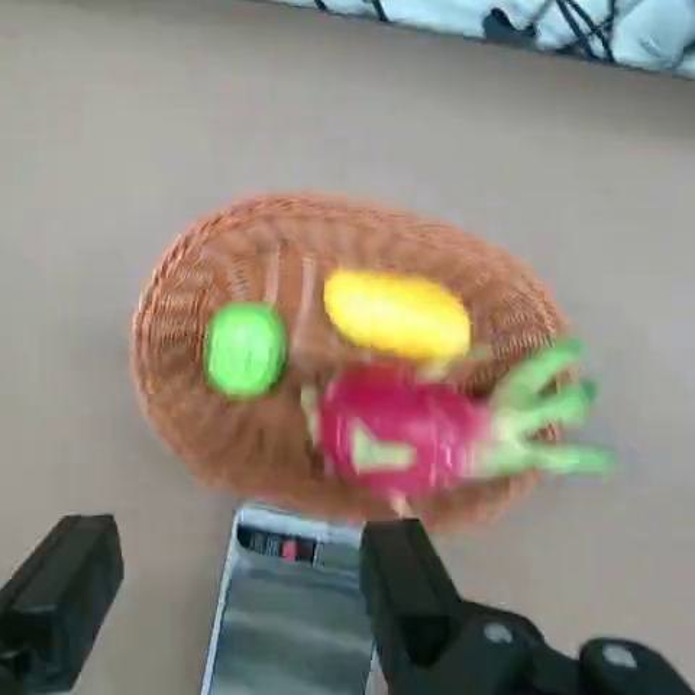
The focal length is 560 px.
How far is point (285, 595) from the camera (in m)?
0.495
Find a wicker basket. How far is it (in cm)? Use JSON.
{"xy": [270, 246], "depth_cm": 47.0}
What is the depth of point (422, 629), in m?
0.098
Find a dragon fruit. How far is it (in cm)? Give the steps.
Pixel: (398, 433)
Opposite edges: (319, 445), (594, 398)
Size in pixels = sqrt((594 - 319)**2 + (445 - 398)**2) = 279 px
Real size ~ 20.8 cm
Depth = focal length * real size / size in pixels = 560 * 20.8 / 279 = 41.7 cm
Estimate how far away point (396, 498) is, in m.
0.412
